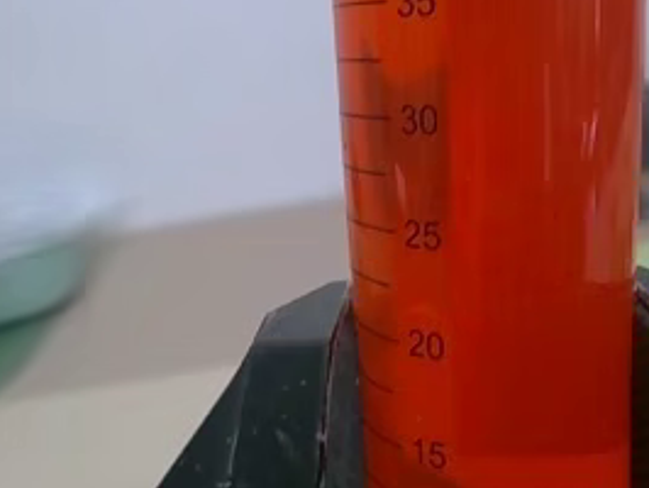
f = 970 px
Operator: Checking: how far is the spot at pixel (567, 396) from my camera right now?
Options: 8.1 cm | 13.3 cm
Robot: 8.1 cm
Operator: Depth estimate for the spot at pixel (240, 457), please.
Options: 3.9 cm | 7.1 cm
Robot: 7.1 cm
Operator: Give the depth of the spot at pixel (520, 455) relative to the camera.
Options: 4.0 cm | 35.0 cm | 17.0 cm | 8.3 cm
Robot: 8.3 cm
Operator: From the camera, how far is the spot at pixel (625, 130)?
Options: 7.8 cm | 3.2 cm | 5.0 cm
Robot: 7.8 cm
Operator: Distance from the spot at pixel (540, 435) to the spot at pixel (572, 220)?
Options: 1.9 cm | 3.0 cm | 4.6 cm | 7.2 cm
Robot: 1.9 cm
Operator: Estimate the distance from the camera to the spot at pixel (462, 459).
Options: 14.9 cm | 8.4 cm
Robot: 8.4 cm
